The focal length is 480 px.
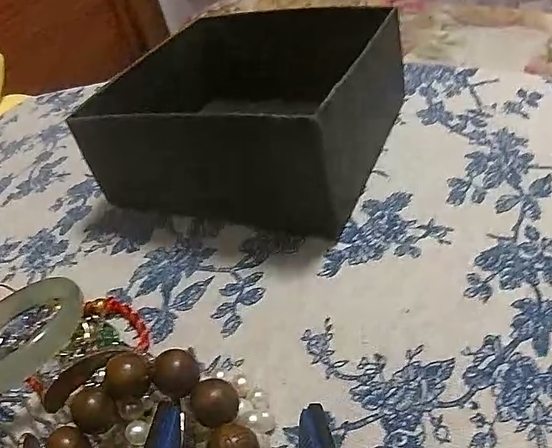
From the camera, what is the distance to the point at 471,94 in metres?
0.263

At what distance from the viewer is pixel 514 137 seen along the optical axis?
0.225 m

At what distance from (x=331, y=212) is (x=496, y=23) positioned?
3.846 feet

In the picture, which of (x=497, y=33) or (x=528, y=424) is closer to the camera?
(x=528, y=424)

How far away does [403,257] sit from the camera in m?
0.180

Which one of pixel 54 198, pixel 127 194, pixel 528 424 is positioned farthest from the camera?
pixel 54 198

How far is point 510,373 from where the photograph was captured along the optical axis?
13.4 cm

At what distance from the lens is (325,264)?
185 millimetres

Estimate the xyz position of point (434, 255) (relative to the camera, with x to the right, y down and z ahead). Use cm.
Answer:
(6.1, 1.1, 17.7)

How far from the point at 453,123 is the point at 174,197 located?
15.0 cm

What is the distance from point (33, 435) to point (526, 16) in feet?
4.550

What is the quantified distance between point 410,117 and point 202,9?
2248mm

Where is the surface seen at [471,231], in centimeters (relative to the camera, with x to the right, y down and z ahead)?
(7.8, 0.1, 18.2)

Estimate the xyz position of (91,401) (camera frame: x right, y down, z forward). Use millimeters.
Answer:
(-51, 48, 120)

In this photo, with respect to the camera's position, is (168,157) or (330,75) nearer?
(168,157)

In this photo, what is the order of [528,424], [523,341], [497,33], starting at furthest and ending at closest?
1. [497,33]
2. [523,341]
3. [528,424]

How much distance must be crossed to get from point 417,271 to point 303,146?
0.062m

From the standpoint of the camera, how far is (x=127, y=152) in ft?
0.681

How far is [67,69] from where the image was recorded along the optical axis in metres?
1.101

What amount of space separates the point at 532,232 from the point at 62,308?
18.7cm

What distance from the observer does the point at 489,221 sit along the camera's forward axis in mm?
184

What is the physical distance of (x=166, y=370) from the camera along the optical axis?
0.124m

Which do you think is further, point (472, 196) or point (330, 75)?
point (330, 75)
